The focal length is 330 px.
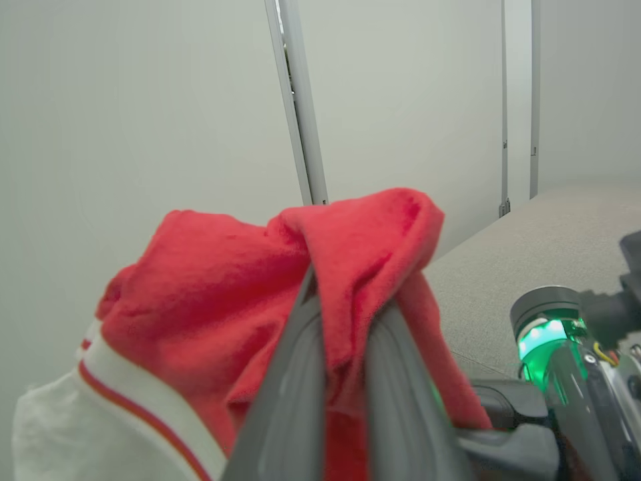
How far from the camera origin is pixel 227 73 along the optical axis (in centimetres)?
60.8

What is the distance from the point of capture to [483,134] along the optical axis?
4.044 feet

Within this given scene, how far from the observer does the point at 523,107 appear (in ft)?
3.976

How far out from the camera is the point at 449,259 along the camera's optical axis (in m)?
0.706

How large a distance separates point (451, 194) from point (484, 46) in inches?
22.35

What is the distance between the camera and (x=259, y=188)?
0.694 m

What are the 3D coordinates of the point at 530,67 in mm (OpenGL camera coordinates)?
(801, 661, -1137)

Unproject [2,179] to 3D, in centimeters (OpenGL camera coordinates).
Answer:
(-42.1, 8.1, -45.3)

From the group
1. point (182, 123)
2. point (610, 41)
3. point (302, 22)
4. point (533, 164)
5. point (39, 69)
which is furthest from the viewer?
point (533, 164)

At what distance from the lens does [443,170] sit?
3.620ft

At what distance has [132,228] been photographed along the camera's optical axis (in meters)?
0.561

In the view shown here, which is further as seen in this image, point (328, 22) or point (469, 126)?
point (469, 126)

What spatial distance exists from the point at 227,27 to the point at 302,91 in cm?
18.8

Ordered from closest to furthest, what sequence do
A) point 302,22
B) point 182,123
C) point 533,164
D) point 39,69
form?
point 39,69, point 182,123, point 302,22, point 533,164

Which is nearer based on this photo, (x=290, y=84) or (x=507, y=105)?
(x=290, y=84)

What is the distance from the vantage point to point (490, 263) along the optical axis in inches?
24.77

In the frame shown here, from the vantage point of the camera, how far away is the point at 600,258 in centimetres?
55.3

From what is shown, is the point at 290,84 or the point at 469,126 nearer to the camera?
the point at 290,84

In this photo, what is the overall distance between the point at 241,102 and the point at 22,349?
52.4 centimetres

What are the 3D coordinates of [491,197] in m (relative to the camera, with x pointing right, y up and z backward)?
(0.762, 0.192, -1.381)

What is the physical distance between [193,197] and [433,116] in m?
0.785

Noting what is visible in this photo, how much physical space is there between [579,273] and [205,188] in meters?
0.688

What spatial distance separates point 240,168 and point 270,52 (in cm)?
24.1
